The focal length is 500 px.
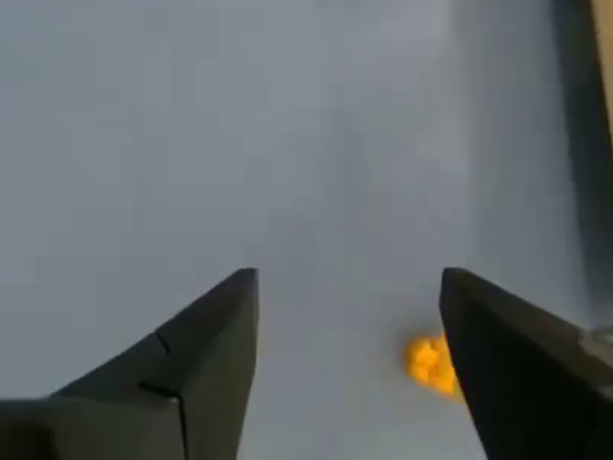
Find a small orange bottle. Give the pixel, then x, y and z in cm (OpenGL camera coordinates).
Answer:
(431, 368), at (5.3, -5.8, -21.3)

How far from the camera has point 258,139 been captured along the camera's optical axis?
8.29 inches

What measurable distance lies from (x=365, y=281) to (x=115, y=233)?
105 mm

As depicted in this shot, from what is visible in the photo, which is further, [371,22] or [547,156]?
[547,156]

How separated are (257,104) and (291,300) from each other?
8.3cm

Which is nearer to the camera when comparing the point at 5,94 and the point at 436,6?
the point at 5,94

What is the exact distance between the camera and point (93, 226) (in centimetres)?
18.9

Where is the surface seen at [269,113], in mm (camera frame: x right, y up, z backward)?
(-16, 50, -213)

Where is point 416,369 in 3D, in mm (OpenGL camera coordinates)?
(47, -60, -218)

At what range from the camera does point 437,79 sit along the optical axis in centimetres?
24.0

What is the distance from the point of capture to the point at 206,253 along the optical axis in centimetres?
20.2

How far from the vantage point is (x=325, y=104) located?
22.1 cm

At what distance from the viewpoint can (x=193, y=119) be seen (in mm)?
203

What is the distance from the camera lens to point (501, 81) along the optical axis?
0.252 m

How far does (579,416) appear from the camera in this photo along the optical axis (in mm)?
63

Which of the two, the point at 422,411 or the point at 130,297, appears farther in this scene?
the point at 422,411

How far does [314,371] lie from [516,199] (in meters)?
0.132

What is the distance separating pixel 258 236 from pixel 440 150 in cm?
9.8
